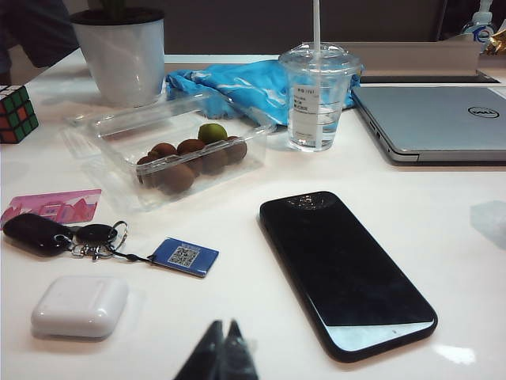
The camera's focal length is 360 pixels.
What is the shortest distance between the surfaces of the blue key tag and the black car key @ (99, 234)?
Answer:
About 4.0 centimetres.
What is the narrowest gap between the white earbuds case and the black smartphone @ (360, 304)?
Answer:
About 11.6 centimetres.
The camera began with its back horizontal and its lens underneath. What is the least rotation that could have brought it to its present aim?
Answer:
About 56°.
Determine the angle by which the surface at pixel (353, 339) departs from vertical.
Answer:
About 87°.
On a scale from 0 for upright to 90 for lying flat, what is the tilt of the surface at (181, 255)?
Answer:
About 89°.
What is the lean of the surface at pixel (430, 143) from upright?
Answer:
About 89°.
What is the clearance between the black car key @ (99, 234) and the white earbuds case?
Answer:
About 5.2 centimetres.
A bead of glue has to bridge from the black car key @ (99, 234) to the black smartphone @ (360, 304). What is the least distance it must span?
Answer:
About 12.6 centimetres.
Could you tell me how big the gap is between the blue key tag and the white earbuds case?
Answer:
About 3.5 centimetres.
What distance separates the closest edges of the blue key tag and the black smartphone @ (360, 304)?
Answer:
About 4.6 centimetres.
